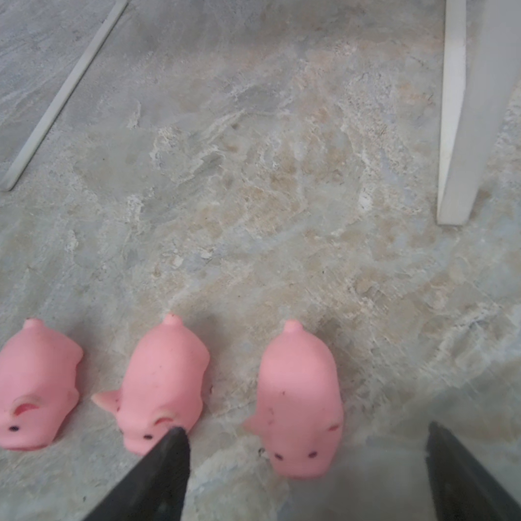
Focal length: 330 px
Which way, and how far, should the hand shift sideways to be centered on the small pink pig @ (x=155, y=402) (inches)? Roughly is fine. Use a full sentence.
The left/right displacement of the small pink pig @ (x=155, y=402) relative to the tool tip is 2 inches to the left.
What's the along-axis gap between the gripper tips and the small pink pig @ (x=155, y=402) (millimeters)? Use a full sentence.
The fingertips would come level with the small pink pig @ (x=155, y=402) after a forward move of 25 millimeters.
